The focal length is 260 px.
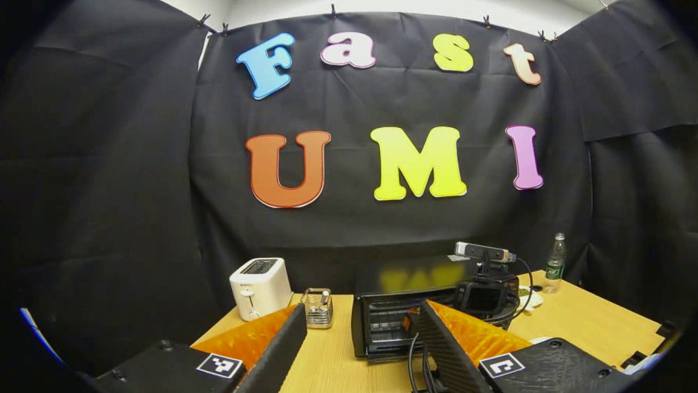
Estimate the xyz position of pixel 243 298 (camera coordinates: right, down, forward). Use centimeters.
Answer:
(-26.6, 28.4, 53.5)

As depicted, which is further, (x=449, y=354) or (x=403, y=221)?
(x=403, y=221)

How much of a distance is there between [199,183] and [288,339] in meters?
0.886

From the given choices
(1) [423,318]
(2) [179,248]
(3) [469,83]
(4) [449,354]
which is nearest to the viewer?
(4) [449,354]

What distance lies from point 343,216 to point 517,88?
930mm

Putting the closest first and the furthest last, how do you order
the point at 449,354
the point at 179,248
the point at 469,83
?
the point at 449,354 → the point at 179,248 → the point at 469,83

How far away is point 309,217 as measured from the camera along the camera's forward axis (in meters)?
0.806

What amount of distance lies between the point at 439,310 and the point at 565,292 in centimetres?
74.3

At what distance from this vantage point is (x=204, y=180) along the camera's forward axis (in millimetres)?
809

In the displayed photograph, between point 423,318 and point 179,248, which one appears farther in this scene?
point 179,248

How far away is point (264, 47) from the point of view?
808 millimetres

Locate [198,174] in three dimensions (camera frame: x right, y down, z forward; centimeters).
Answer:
(-56.1, -9.2, 80.9)

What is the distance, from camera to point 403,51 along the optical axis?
0.815 meters

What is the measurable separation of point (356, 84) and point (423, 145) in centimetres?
35.2

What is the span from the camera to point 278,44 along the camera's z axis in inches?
31.96

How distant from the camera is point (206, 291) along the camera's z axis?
0.755m

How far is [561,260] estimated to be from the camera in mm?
496

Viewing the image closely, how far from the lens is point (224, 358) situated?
6.7 centimetres

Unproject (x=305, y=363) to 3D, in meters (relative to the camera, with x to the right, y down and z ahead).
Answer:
(-0.098, 0.387, 0.400)

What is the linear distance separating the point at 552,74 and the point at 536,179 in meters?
0.653

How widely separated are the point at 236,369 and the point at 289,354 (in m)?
0.050

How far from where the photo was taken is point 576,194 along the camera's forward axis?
2.473 ft

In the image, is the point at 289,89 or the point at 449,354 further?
the point at 289,89
